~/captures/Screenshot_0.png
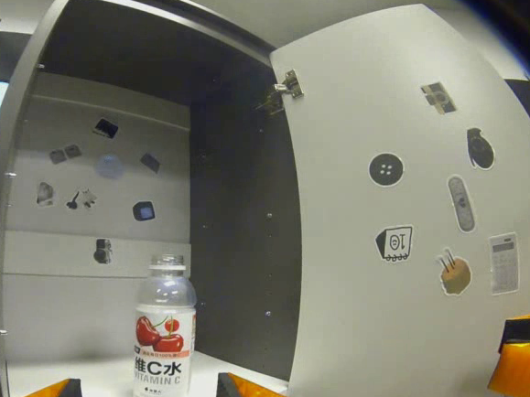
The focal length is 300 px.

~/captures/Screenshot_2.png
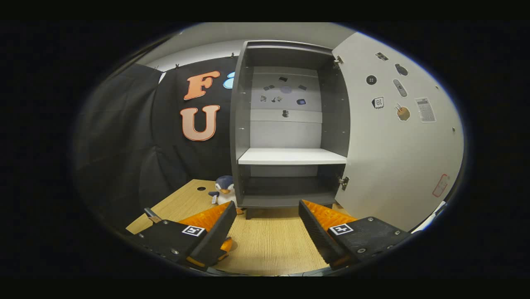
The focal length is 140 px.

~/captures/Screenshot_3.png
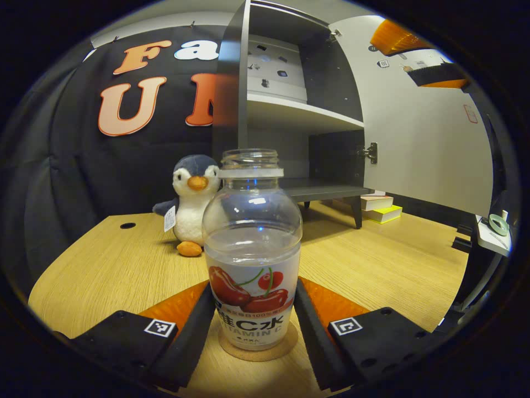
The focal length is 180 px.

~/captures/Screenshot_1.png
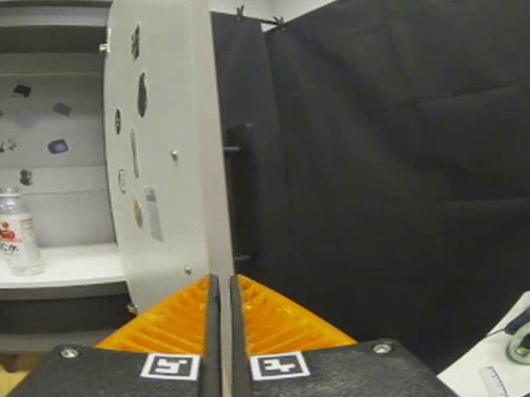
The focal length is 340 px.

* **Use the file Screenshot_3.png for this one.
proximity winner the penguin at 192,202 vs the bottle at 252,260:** the bottle
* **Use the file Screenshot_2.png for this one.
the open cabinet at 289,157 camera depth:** 44 cm
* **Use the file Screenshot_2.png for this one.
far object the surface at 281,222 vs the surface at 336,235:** the surface at 281,222
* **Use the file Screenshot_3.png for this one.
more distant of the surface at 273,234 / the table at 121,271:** the table at 121,271
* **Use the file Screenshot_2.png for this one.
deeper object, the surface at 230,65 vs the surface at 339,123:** the surface at 230,65
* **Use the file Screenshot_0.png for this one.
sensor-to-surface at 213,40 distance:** 41 cm
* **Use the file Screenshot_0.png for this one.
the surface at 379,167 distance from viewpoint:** 33 cm
